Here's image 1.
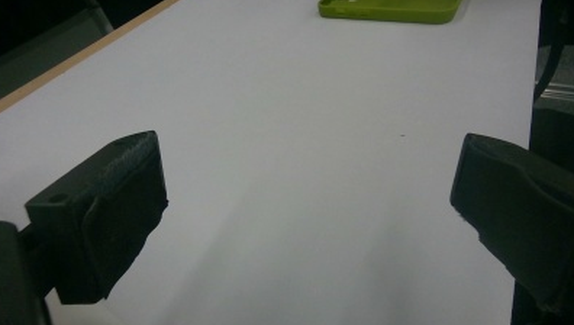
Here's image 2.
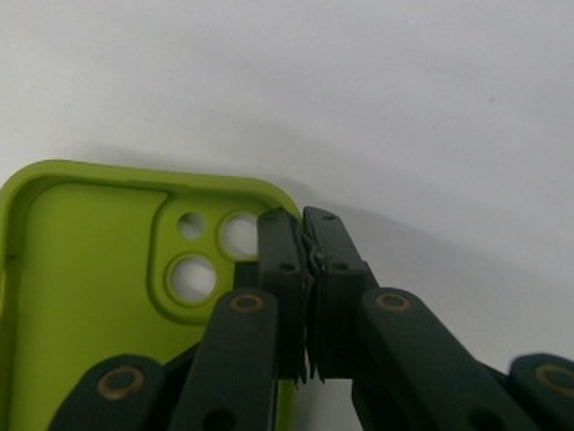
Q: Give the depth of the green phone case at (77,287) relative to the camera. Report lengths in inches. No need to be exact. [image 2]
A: I'd say 4 inches.
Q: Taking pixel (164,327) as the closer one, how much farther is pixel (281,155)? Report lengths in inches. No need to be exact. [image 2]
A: 1 inch more distance.
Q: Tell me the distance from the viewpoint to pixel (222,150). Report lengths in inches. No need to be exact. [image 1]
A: It's roughly 10 inches from the lens.
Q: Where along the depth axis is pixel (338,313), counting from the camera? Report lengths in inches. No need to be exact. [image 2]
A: 3 inches.
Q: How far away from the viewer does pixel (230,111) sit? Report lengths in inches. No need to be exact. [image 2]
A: It's roughly 5 inches from the lens.
